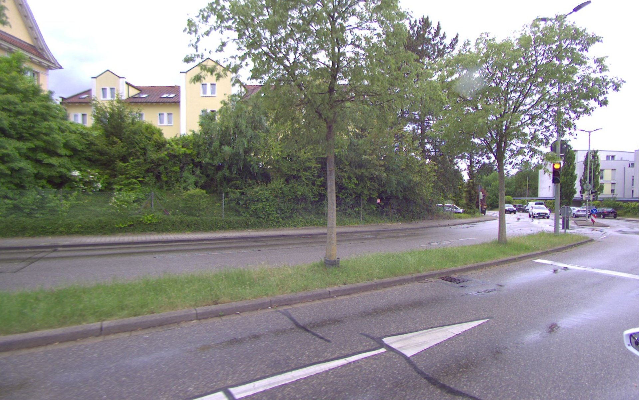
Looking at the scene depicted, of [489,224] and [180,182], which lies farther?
[489,224]

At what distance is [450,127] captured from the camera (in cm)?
1002

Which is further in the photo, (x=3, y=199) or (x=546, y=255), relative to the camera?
(x=3, y=199)

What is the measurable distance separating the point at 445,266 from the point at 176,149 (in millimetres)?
13884

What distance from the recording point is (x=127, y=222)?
525 inches

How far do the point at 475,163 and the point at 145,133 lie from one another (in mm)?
24242

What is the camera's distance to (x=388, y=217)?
23.1 metres

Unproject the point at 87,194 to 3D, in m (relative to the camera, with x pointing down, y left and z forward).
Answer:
(-0.31, 9.98, 13.94)

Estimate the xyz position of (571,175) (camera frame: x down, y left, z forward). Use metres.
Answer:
(-5.30, -50.40, 66.06)

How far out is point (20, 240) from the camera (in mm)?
10723

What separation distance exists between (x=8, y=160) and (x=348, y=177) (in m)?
15.8

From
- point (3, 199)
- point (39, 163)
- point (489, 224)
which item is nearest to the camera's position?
point (3, 199)

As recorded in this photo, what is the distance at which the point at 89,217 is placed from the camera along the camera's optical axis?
12.7 meters

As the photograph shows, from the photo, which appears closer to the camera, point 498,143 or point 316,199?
point 498,143

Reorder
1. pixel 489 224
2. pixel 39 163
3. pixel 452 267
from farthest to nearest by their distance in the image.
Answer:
pixel 489 224 > pixel 39 163 > pixel 452 267

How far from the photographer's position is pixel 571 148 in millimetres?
72930

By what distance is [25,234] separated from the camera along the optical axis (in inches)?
458

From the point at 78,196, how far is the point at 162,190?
131 inches

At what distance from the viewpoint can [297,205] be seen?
17899mm

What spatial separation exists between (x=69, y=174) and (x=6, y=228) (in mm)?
3031

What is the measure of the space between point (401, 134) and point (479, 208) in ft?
86.7

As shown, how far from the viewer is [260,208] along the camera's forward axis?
1646 centimetres

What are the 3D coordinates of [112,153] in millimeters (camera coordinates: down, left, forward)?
(-2077, 9235, 14466)
